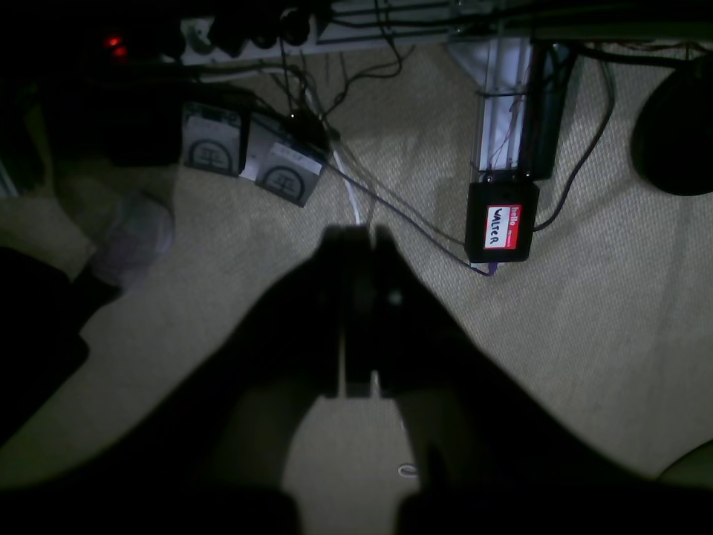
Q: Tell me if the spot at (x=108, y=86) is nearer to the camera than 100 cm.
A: Yes.
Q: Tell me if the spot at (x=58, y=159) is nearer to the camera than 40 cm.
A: No.
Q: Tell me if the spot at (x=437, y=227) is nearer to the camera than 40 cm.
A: No.
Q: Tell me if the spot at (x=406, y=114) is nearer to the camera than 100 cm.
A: Yes.
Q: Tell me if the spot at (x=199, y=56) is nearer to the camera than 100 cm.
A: Yes.
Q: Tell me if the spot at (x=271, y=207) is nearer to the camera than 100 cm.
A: Yes.
